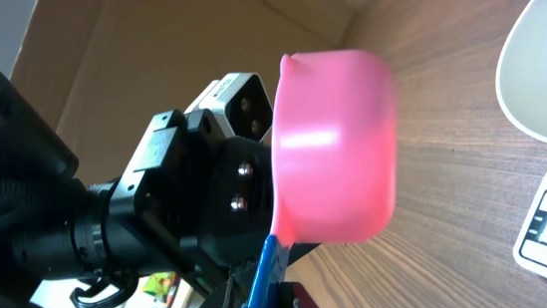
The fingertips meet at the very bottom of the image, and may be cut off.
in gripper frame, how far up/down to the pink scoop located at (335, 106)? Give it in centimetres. up 5.0 centimetres
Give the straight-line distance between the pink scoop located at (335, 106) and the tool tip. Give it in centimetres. 6.2 centimetres
